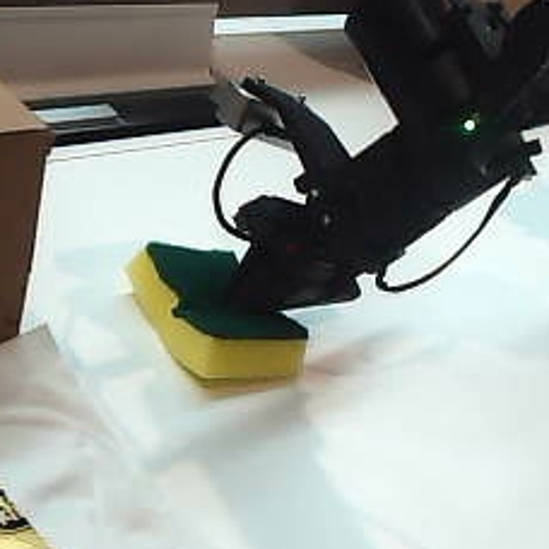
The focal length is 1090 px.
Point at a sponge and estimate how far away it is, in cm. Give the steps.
Location: (220, 343)
Endpoints: (146, 246), (273, 377)
Span in the image = sqrt((273 - 146)^2 + (377 - 246)^2) = 182 px
True span ≈ 10.8 cm
Depth = focal length * true span / span in the image = 1090 * 10.8 / 182 = 64.7 cm
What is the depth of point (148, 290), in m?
0.63
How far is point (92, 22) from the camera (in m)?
0.85
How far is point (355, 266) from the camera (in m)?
0.61
